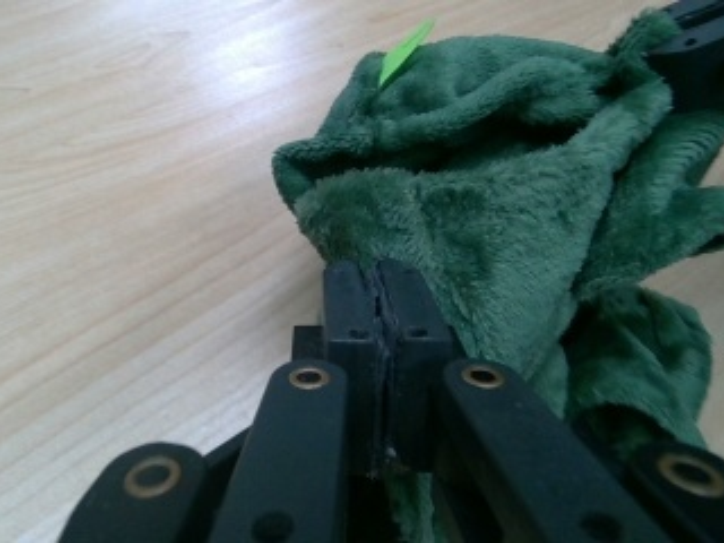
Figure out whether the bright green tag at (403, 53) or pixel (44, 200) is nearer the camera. bright green tag at (403, 53)
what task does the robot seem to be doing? handling fabric, maybe folding it
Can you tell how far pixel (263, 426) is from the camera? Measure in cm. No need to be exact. 6
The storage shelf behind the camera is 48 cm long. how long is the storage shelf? 48 cm
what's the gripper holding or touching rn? looks like the fuzzy green fabric
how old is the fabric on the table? can't tell from the photo
